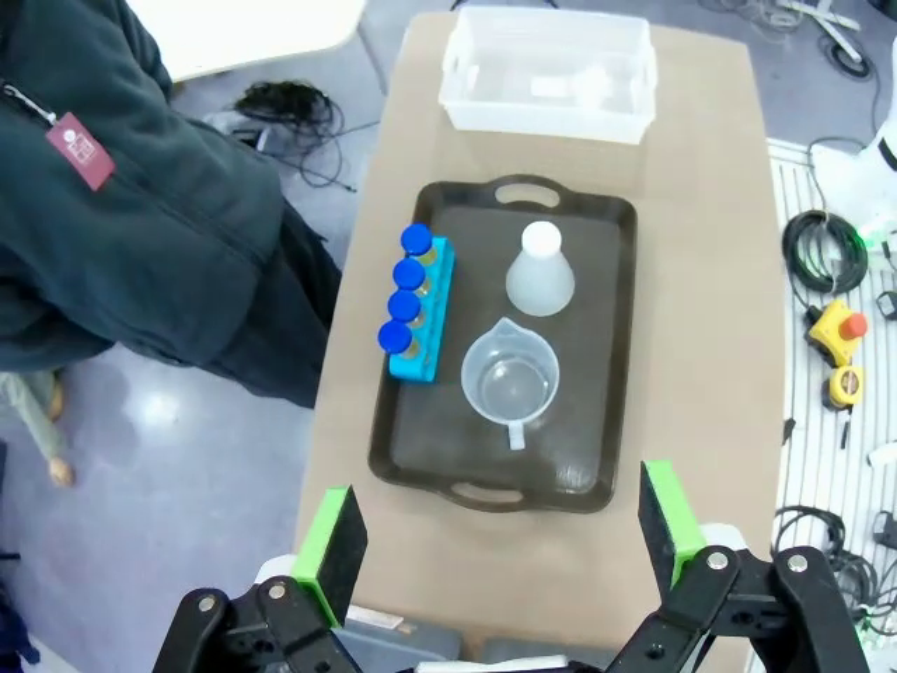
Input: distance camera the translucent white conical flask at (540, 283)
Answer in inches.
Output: About 21.5 in.
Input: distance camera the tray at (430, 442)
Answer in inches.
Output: About 23.8 in.
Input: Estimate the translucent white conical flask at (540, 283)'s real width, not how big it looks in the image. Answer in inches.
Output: About 2.8 in, judging by the image.
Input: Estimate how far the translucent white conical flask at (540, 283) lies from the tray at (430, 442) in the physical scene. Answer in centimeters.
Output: ~22.8 cm
